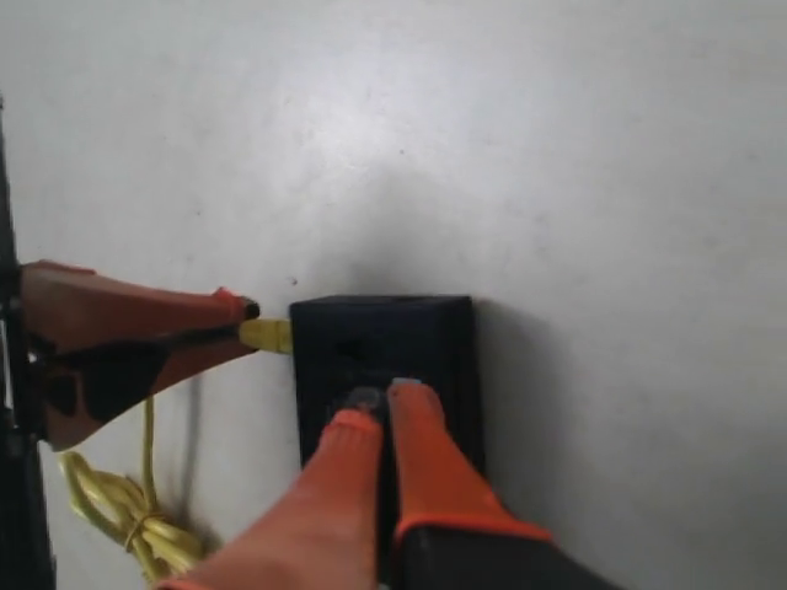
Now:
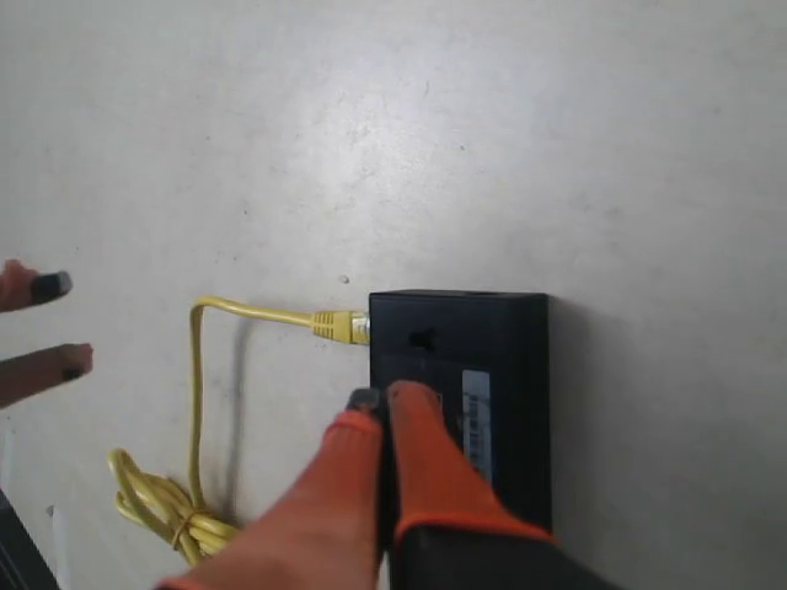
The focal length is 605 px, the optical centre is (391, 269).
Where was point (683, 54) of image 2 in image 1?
[604, 62]
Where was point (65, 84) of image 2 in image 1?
[27, 82]
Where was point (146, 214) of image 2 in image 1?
[105, 214]
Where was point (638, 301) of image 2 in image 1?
[564, 305]
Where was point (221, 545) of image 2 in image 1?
[171, 546]
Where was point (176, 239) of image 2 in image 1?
[133, 239]
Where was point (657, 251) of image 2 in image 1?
[580, 256]
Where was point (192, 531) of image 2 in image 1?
[145, 535]
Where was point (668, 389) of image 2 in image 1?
[591, 391]
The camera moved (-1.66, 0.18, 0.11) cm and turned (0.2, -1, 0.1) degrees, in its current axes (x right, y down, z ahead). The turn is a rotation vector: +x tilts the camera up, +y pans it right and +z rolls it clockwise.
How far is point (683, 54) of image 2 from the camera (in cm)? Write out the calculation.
Match in image 1: (604, 62)
Lens distortion: small
Corrected for the turn = (604, 62) rotated by (-0.2, 1, -0.1) degrees = (615, 63)
Shift in x = 615 - 683 = -68 px
Pixels from centre = 615 - 391 = 224 px
Depth = (focal length * move right - pixels from centre * move ahead) / shift = (605 * (-1.66) - 224 * 0.11) / (-68) = (-1004.3 - 24.64) / (-68) = -1028.94 / (-68) = 15.1 cm
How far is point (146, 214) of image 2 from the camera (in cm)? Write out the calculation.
Match in image 1: (105, 214)
Lens distortion: small
Corrected for the turn = (105, 214) rotated by (-0.2, 1, -0.1) degrees = (118, 217)
Shift in x = 118 - 146 = -28 px
Pixels from centre = 118 - 391 = -273 px
Depth = (focal length * move right - pixels from centre * move ahead) / shift = (605 * (-1.66) - (-273) * 0.11) / (-28) = (-1004.3 - (-30.03)) / (-28) = -974.27 / (-28) = 34.8 cm
